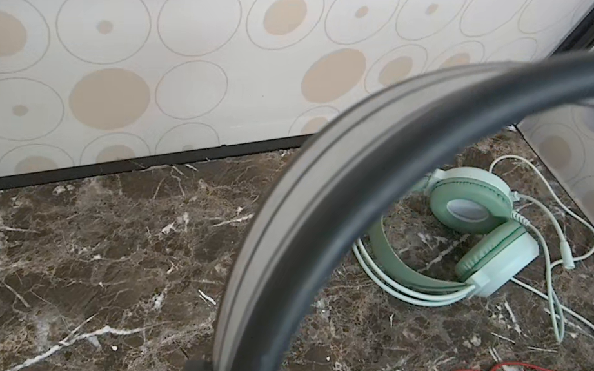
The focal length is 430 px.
[request] What's the camera's distance to the mint-green headphones at <500, 261> (centimetres)? Number only.
[reply] 58.5
[request] Is it point <65, 105> or point <288, 77> that's farther from the camera?
[reply] point <288, 77>
[request] Depth difference? point <579, 19> vs. point <407, 28>. In centimetres, please. Number only.
[reply] 13.2
